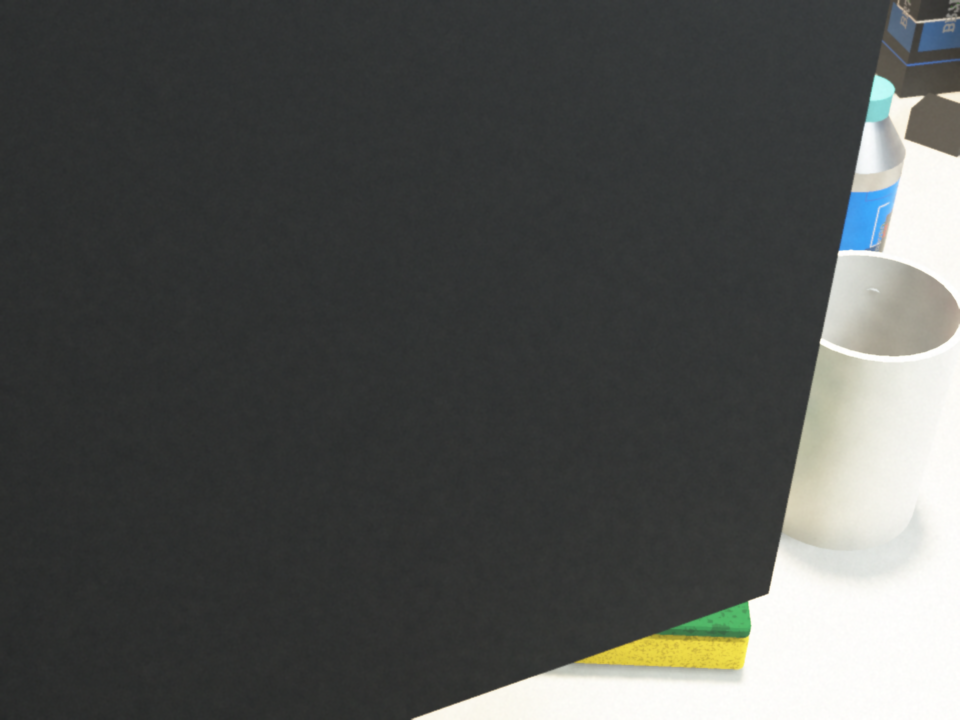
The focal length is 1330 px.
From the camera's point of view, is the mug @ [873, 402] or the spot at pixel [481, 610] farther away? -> the mug @ [873, 402]
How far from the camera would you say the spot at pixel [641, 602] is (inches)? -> about 17.8in
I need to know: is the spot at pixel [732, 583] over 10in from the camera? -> yes
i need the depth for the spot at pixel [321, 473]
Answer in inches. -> about 14.0in
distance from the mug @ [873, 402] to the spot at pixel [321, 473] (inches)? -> about 11.2in
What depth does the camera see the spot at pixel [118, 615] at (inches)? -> about 14.1in
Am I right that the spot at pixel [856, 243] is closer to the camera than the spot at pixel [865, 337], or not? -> no
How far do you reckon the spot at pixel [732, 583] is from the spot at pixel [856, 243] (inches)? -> about 12.8in
